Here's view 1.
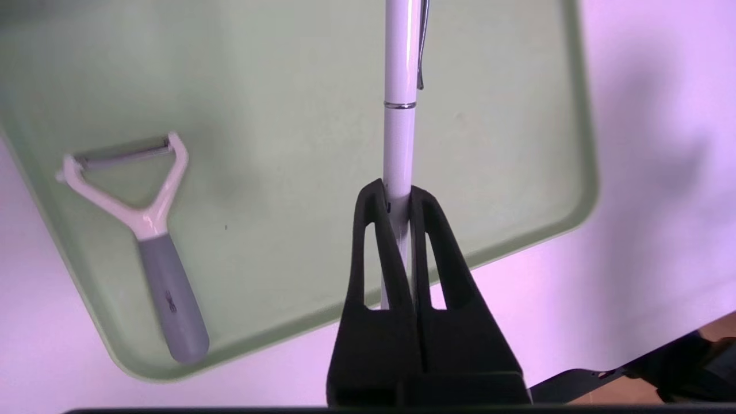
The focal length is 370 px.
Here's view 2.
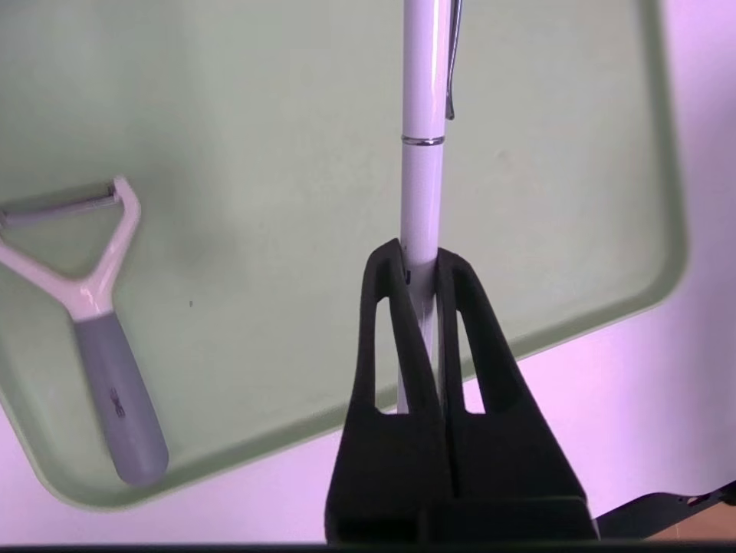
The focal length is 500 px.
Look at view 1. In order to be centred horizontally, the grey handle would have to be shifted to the right.
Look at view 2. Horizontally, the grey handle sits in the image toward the left.
